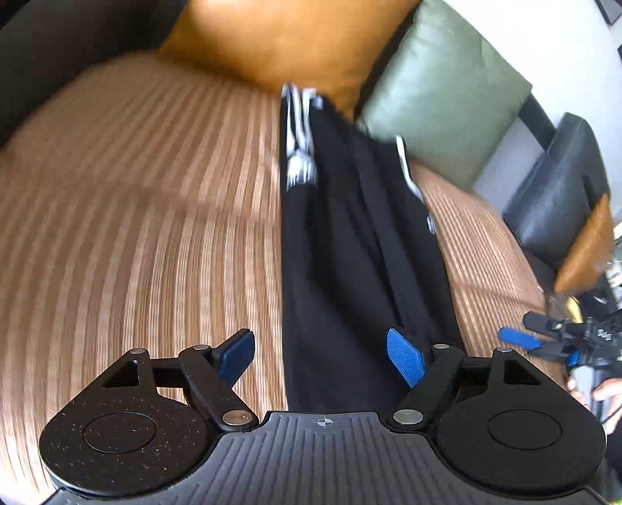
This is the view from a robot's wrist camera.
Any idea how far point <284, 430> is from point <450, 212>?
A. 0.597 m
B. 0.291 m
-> A
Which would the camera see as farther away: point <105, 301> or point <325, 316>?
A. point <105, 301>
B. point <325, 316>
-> B
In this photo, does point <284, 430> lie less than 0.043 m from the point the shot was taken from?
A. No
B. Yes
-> A
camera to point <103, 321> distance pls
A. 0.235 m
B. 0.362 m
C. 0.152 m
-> C
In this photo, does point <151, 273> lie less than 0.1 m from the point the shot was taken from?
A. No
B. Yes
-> A
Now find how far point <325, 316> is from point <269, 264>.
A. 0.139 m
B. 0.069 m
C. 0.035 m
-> B
